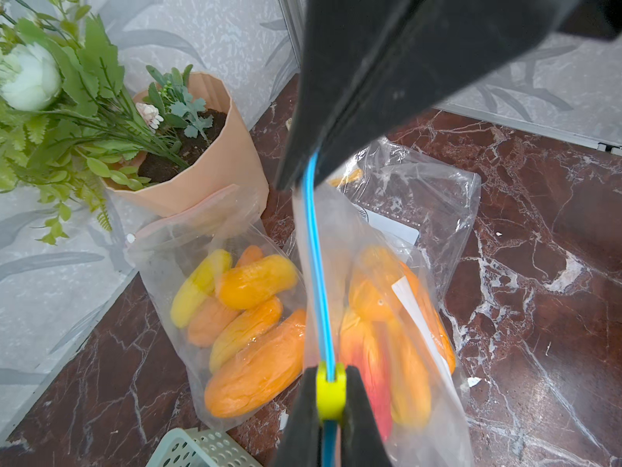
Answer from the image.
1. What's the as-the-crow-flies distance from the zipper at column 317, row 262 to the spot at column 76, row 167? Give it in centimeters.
36.9 cm
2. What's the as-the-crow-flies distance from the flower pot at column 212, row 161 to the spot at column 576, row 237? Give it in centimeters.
50.5 cm
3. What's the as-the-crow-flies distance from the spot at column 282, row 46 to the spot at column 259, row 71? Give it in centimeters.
9.1 cm
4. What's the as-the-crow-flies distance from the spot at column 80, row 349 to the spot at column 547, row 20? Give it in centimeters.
65.3 cm
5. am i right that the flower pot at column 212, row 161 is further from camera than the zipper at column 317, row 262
yep
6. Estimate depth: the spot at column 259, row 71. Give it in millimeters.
604 mm
